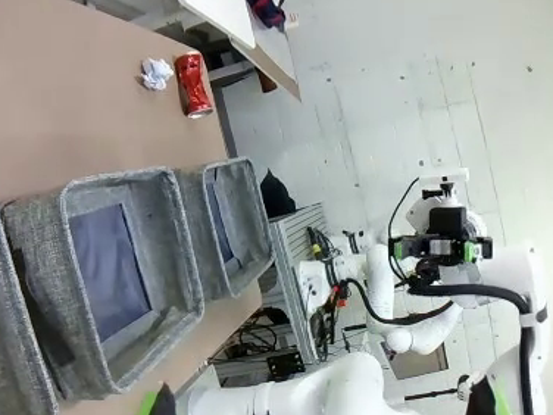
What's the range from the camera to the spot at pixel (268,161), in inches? The camera is 149.9 in from the spot at pixel (268,161).
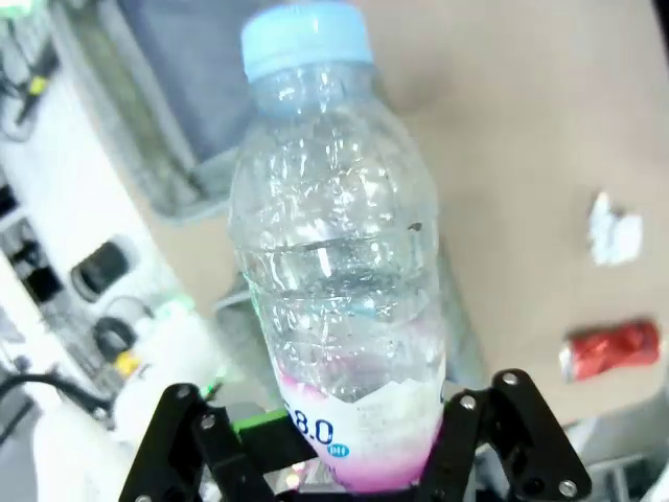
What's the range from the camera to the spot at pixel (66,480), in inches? The camera is 13.6 in from the spot at pixel (66,480).
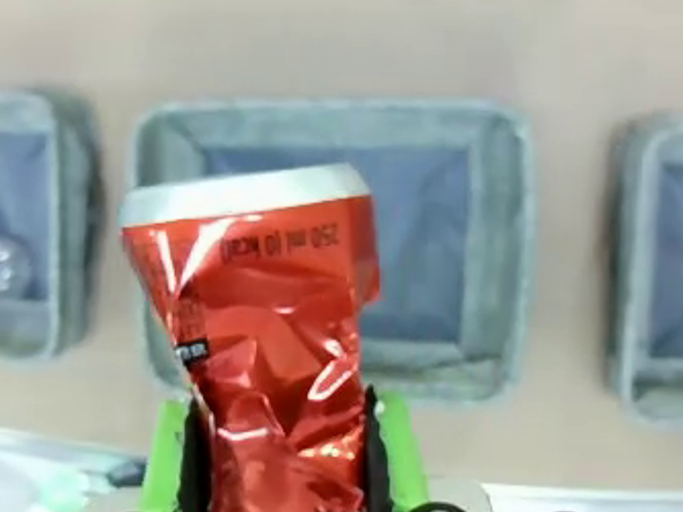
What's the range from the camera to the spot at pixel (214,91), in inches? The camera is 23.5 in from the spot at pixel (214,91).
